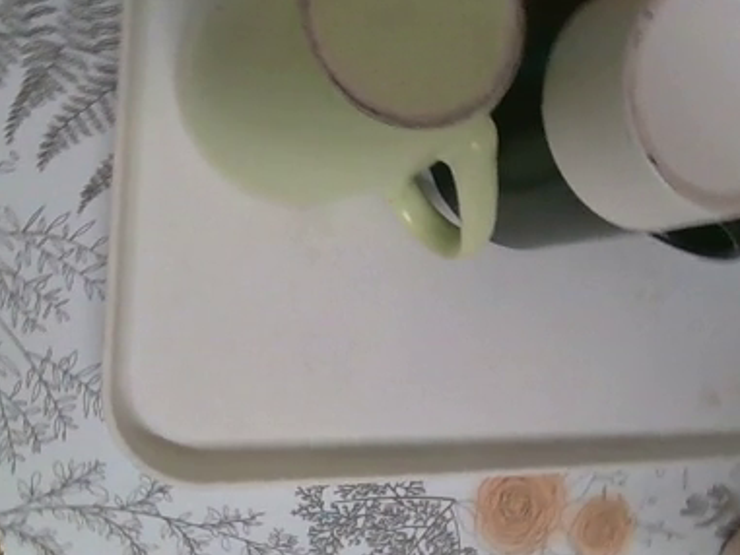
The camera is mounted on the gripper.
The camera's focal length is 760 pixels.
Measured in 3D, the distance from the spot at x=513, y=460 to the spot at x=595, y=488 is forty-four millimetres.
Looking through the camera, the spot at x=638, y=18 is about one hundred ninety-four millimetres away.
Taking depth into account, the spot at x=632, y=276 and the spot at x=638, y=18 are one hundred forty-seven millimetres apart.
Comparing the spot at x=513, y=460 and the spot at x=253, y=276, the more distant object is the spot at x=513, y=460.
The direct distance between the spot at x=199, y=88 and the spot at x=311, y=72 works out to seventy-eight millimetres.
